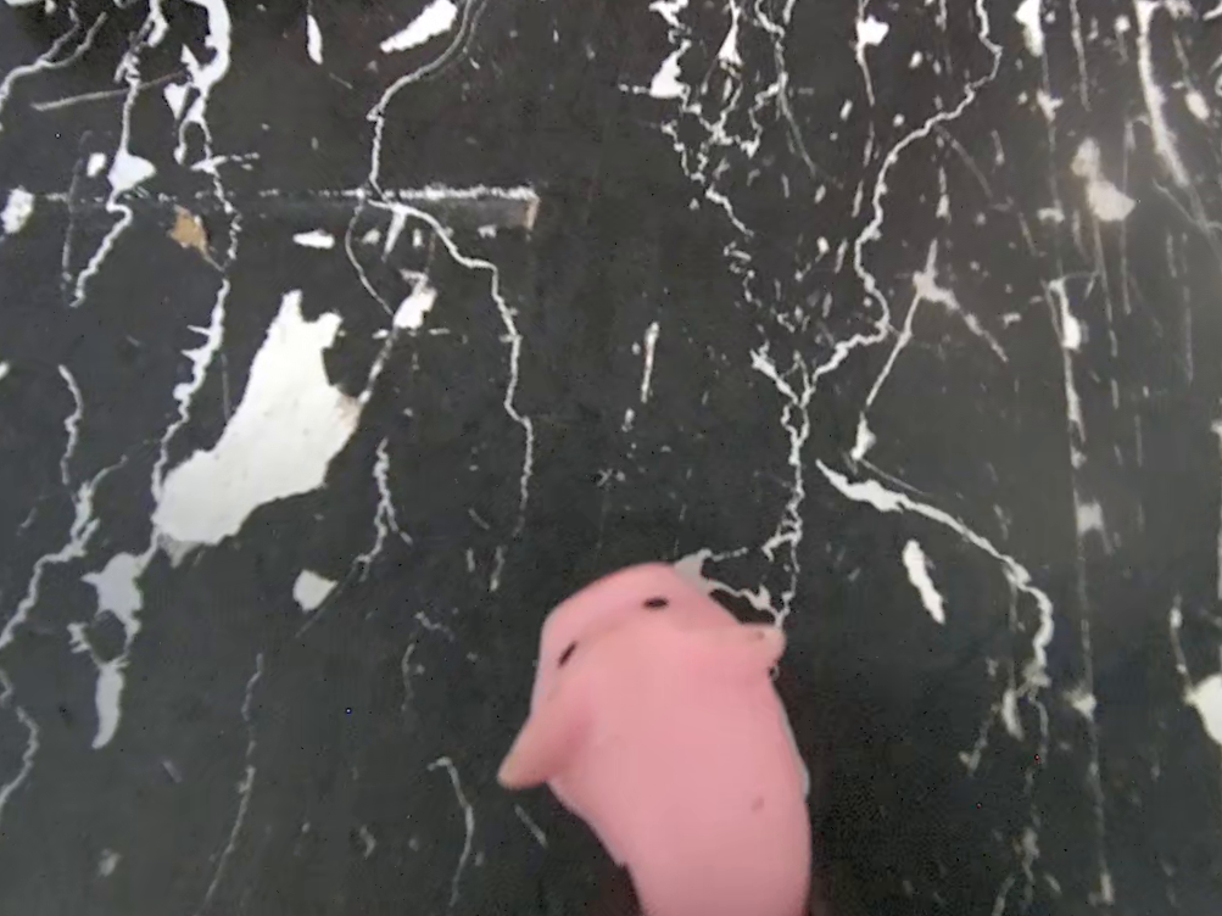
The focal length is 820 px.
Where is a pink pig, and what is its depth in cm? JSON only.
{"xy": [654, 738], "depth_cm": 8.7}
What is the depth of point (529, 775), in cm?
9.4
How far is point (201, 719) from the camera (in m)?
0.117
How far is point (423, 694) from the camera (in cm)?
11.6
